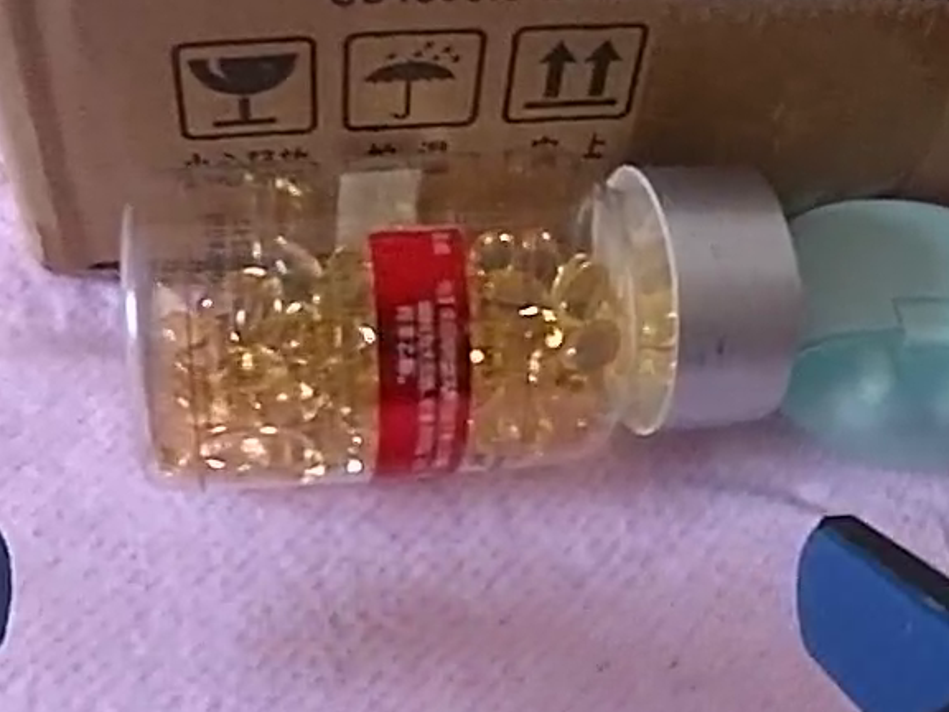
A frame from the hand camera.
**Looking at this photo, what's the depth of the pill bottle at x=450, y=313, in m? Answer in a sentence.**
From the lens, the pill bottle at x=450, y=313 is about 0.154 metres away.

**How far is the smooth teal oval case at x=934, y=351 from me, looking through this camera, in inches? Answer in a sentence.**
From the viewpoint of this photo, the smooth teal oval case at x=934, y=351 is 7.0 inches away.

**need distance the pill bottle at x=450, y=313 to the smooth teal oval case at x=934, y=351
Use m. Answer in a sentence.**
The actual distance between the pill bottle at x=450, y=313 and the smooth teal oval case at x=934, y=351 is close to 0.080 metres.

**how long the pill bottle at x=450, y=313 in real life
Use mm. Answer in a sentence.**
In real life, the pill bottle at x=450, y=313 is about 91 millimetres long.

